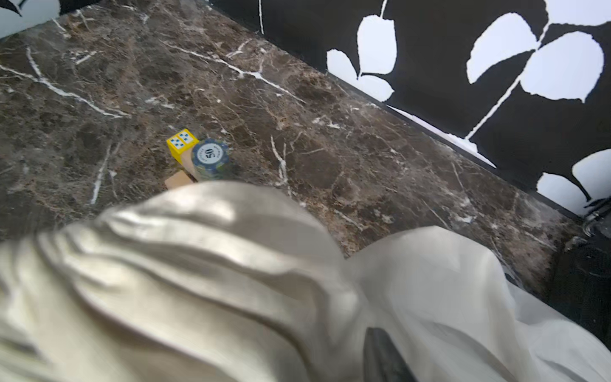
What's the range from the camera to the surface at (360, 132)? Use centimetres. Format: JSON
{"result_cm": 43.6}
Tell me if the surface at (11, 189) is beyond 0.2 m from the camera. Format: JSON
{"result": true}
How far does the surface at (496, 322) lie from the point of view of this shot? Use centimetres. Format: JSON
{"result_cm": 22.6}
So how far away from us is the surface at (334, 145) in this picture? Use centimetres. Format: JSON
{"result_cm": 41.7}
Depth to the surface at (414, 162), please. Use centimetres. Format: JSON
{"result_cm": 41.7}
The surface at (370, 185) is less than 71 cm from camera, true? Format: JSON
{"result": true}
